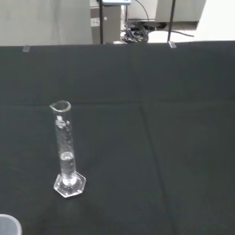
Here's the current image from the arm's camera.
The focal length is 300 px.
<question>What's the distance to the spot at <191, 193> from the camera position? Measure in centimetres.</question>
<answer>Around 57.7 cm.</answer>
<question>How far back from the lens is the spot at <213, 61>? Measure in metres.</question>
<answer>0.963 m.</answer>
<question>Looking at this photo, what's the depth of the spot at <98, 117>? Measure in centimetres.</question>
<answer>It's roughly 73.6 cm from the lens.</answer>
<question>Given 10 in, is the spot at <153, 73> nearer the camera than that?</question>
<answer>No.</answer>
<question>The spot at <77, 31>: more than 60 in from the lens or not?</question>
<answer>Yes.</answer>
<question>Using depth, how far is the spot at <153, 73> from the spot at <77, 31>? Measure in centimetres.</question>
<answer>approx 134.9 cm</answer>
